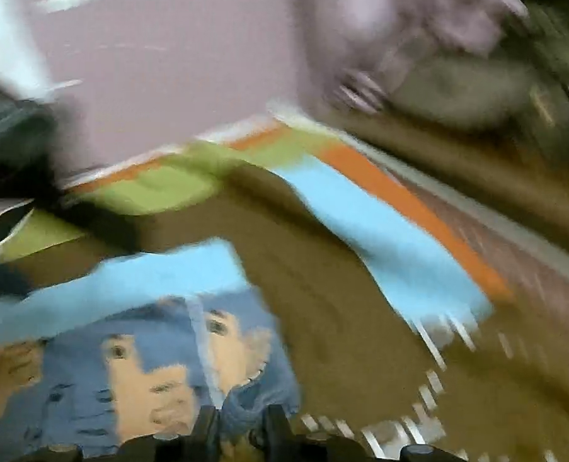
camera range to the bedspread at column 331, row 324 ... 24.0 centimeters
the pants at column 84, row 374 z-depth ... 21.5 centimeters
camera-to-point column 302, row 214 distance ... 30.7 centimeters
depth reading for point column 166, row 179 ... 41.4 centimeters
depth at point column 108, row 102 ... 50.2 centimeters
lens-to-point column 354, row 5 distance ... 51.4 centimeters
